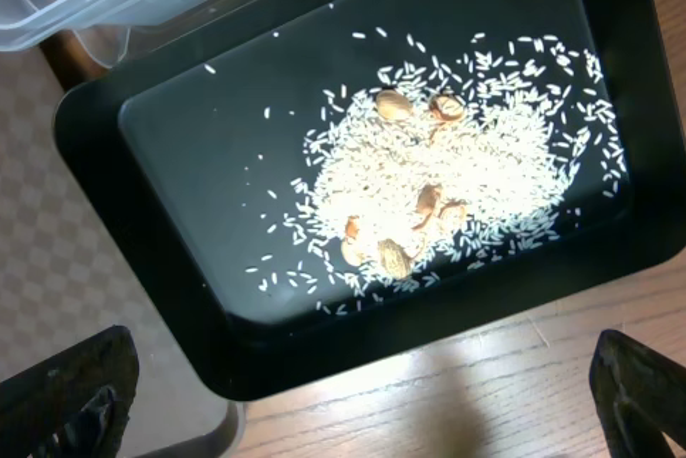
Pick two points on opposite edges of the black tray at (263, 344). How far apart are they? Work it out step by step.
True size ≈ 26.9 cm
Edge pixels: (113, 235), (663, 52)
Size in the image = √((663 - 113)² + (235 - 52)²) = 580 px
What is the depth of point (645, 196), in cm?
24.7
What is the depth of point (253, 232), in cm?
26.8
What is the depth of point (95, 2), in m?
0.142
